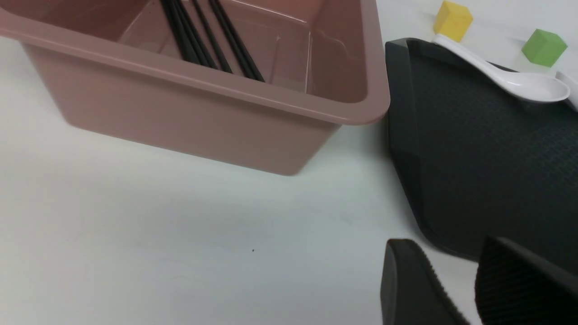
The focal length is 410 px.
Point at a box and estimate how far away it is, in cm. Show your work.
Pixel: (203, 113)
Opposite edges: (46, 87), (388, 87)
Apparent span = 388 - 46 = 342 px
Physical span ~ 19.8 cm
Depth = focal length * physical span / apparent span = 410 * 19.8 / 342 = 23.7 cm
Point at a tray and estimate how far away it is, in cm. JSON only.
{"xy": [474, 157], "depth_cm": 36.2}
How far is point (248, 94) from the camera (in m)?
0.206
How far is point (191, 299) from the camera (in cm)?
21.2
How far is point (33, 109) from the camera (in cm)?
27.4
